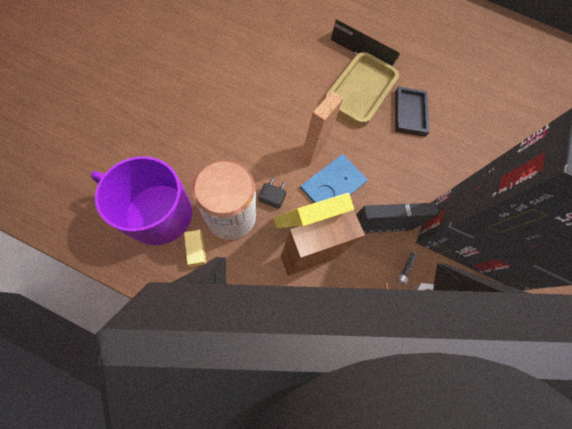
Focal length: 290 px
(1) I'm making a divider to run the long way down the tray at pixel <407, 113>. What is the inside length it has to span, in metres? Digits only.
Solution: 0.081
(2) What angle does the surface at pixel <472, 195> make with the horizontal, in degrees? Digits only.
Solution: 90
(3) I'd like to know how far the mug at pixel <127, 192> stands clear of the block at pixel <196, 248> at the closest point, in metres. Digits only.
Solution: 0.007
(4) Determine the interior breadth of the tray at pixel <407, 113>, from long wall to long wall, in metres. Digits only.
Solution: 0.045
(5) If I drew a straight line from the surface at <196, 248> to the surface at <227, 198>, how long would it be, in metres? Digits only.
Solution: 0.108
